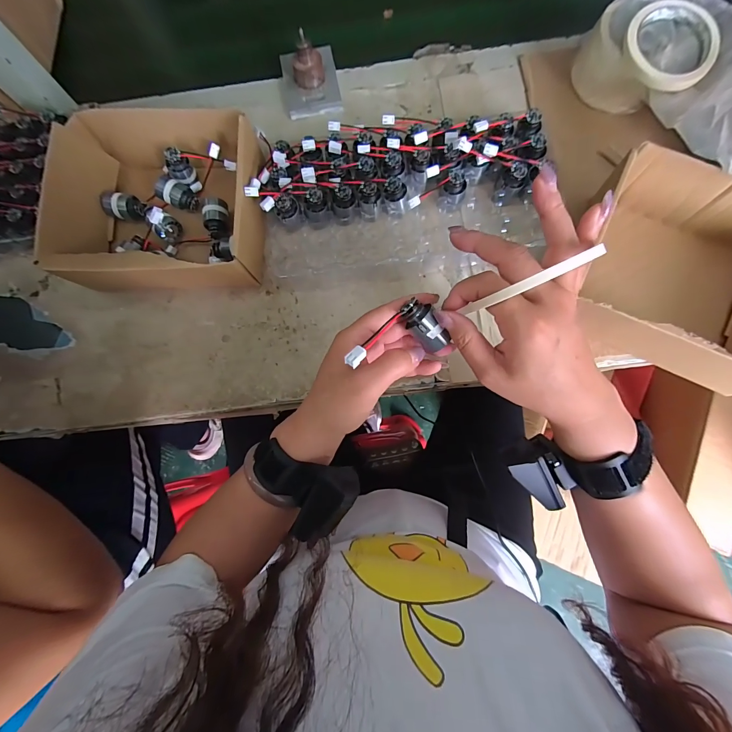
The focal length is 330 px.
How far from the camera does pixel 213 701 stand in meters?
0.155

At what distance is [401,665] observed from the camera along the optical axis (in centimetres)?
18.6

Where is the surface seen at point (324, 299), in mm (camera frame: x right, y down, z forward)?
(-49, -79, 393)

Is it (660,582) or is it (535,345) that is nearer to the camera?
(535,345)

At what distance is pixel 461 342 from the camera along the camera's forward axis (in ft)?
0.785

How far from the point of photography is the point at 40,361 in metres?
0.388

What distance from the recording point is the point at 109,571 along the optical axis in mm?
340

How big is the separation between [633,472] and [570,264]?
0.151 meters

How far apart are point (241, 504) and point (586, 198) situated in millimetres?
497

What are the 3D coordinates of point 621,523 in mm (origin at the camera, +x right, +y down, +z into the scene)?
(196, 121, 254)

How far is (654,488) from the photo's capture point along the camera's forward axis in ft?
0.817

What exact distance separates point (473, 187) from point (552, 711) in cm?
45.9

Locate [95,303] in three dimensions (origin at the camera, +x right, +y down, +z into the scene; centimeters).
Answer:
(-32.2, -7.5, 39.3)

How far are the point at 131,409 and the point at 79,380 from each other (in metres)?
0.078

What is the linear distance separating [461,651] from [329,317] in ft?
1.030

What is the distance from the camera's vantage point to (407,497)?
1.387 ft

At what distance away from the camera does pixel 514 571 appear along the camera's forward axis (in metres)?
0.406

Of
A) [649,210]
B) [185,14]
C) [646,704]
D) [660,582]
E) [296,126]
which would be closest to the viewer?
[646,704]

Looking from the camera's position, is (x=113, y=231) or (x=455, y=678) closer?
(x=455, y=678)

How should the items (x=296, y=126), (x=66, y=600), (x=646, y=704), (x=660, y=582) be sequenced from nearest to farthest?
(x=646, y=704) → (x=660, y=582) → (x=66, y=600) → (x=296, y=126)

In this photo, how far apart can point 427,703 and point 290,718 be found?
70 millimetres

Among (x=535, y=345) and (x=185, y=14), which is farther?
(x=185, y=14)

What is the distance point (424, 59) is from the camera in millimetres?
449
